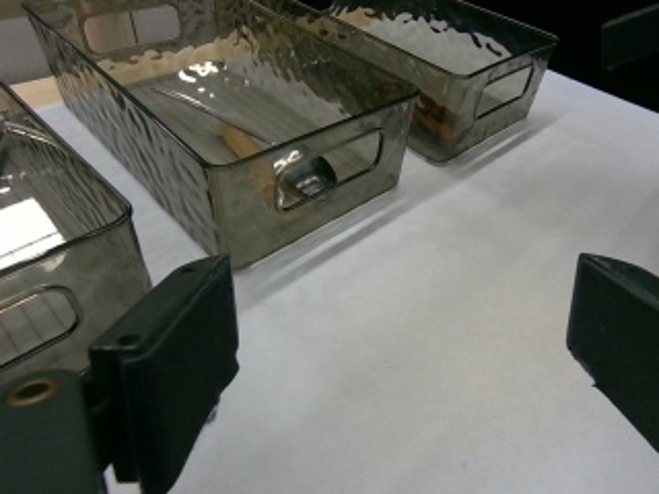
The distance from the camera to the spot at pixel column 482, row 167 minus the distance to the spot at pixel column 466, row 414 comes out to 151 millimeters.
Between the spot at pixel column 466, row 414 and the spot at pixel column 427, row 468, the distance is 33 millimeters.
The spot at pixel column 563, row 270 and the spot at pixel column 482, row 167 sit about 116 millimeters from each other.
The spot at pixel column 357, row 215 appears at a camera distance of 307 millimeters.
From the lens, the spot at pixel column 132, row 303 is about 211 millimeters away.
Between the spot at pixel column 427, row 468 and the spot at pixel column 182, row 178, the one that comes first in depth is the spot at pixel column 427, row 468.
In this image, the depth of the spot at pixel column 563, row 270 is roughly 280 millimeters.
